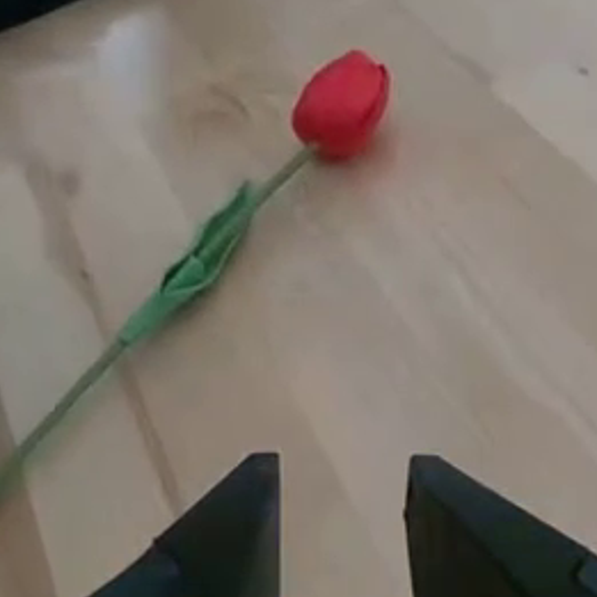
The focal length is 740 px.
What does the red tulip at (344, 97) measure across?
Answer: Something like 33 millimeters.
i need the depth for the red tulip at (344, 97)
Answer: The camera is 292 millimeters from the red tulip at (344, 97).
